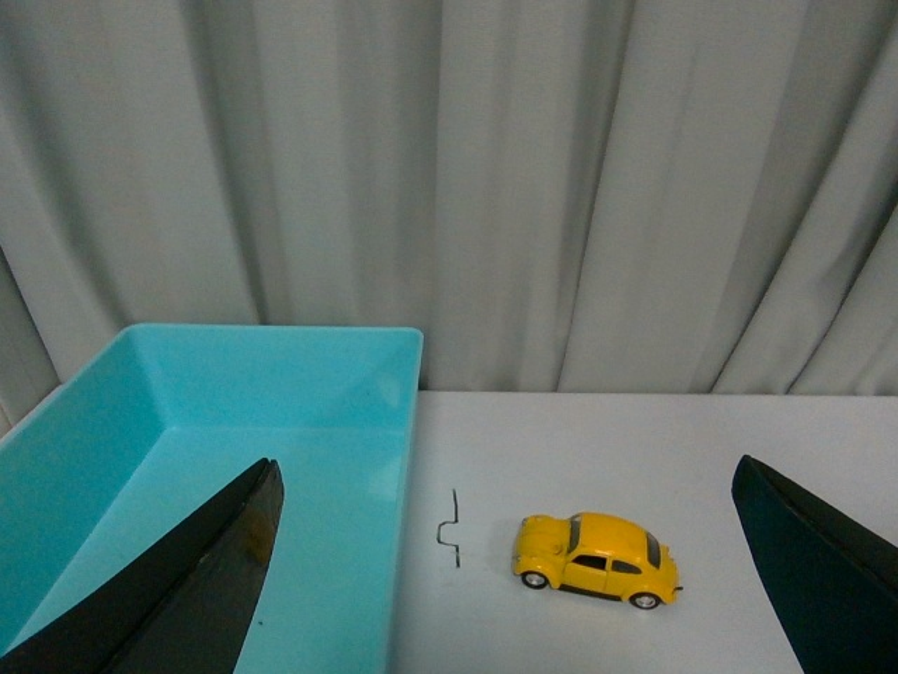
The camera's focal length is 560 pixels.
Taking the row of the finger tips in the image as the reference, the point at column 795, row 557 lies below it.
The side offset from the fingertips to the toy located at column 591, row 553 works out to 8 cm to the right.
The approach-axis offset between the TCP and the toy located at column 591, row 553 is 16 cm.
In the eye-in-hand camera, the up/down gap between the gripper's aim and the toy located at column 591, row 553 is 22 cm down.
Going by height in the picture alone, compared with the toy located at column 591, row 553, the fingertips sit higher.
